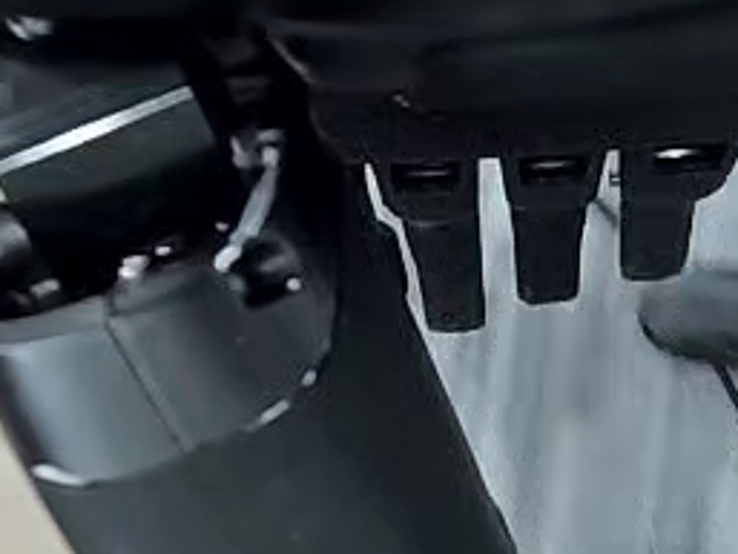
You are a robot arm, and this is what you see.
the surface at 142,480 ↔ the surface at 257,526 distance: 0.010 m
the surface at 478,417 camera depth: 0.615 m
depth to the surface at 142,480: 0.068 m
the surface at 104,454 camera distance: 0.067 m
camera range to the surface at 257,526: 0.070 m
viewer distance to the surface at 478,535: 0.080 m
